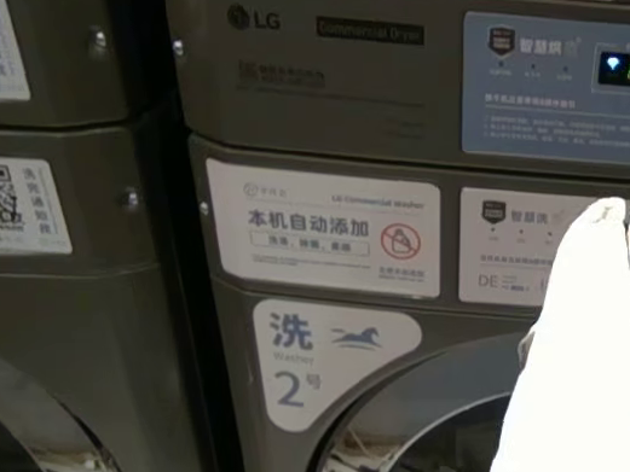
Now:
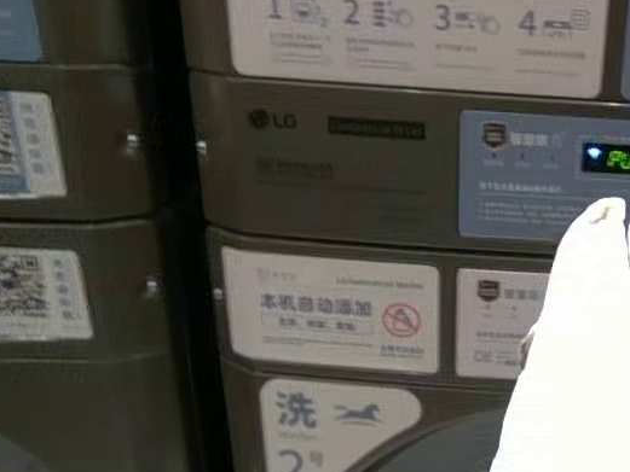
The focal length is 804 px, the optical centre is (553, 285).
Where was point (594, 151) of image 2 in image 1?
[613, 61]
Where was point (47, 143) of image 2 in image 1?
[6, 40]
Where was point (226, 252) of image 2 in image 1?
[211, 165]
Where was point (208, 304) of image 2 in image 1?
[195, 218]
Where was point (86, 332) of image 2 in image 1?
[65, 247]
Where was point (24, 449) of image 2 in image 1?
[12, 364]
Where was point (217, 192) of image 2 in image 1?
[196, 99]
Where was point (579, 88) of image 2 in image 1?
out of view
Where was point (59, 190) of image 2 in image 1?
[24, 93]
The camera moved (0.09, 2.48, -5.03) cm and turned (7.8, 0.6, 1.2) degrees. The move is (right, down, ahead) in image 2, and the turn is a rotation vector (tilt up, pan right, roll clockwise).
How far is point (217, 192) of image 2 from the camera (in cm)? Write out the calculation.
In image 1: (196, 99)
Lens distortion: small
Corrected for the turn = (196, 99) rotated by (-7.8, -0.6, -1.2) degrees = (191, 218)
Disparity in x = 191 - 217 = -26 px
Pixels from centre = 191 - 553 = -362 px
Depth = (focal length · move right - pixels from centre · move ahead) / disparity = (804 · 0.09 - (-362) · (-5.03)) / (-26) = (72.36 - 1820.86) / (-26) = -1748.5 / (-26) = 67.2 cm
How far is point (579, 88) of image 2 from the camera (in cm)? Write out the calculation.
In image 1: out of view, so can't triangulate
Depth by eye ≈ 61.5 cm
